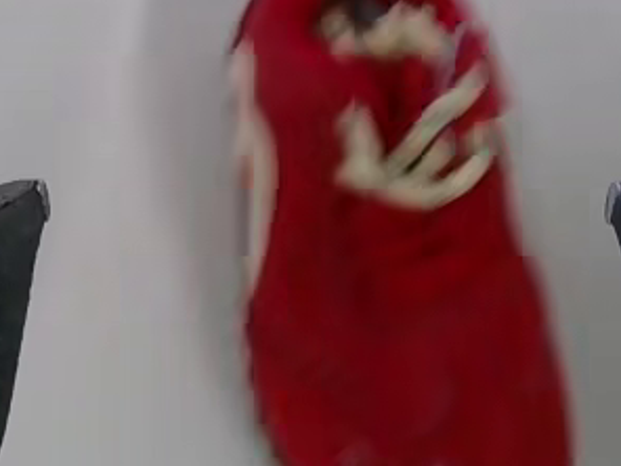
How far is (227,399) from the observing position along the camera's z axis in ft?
0.66

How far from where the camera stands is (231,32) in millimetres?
244

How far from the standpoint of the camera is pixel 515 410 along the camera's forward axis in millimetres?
198

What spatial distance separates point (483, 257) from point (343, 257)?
34 millimetres

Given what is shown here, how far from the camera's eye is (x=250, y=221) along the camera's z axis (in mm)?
214

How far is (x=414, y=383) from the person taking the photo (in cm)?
19.7

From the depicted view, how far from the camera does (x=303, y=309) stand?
202 mm

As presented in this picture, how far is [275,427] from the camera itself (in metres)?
0.20

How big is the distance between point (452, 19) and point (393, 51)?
18 mm

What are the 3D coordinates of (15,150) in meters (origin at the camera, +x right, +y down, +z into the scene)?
(-0.077, -0.022, 0.210)

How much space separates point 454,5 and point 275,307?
0.09m

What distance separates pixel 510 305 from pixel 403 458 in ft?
0.15

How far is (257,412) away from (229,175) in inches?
2.53

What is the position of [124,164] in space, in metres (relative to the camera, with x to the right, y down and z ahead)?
(-0.050, -0.018, 0.218)

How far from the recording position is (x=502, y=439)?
195 millimetres

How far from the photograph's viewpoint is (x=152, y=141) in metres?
0.22

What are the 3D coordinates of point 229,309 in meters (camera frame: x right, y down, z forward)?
(-0.021, 0.019, 0.211)

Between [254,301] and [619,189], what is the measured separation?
0.12m
